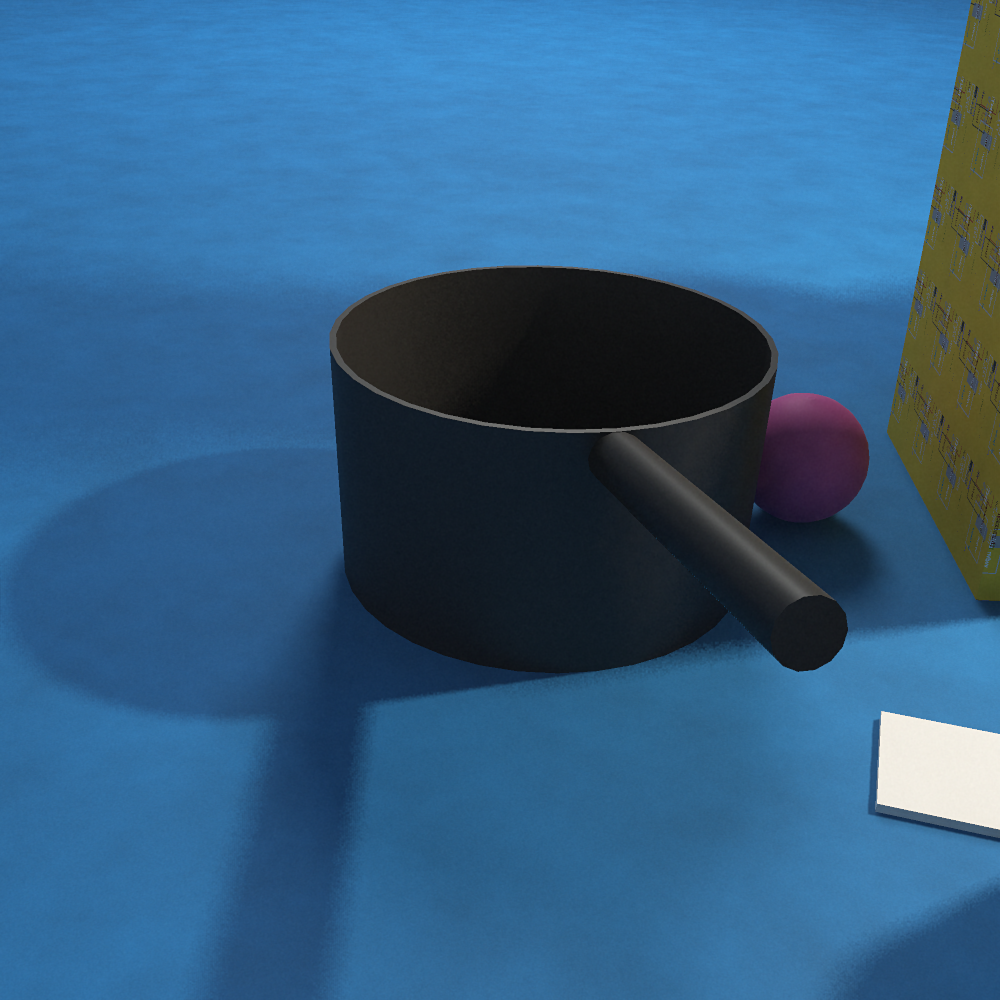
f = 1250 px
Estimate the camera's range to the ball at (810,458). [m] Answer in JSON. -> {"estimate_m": 0.613}
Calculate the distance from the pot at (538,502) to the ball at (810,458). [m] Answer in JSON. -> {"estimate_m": 0.184}
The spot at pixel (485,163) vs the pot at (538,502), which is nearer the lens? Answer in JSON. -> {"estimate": "pot at (538,502)"}
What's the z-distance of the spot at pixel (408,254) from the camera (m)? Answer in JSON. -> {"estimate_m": 1.029}
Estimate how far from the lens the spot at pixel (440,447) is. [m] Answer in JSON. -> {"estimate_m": 0.492}
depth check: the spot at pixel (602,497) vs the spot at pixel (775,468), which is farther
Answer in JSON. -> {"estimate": "spot at pixel (775,468)"}
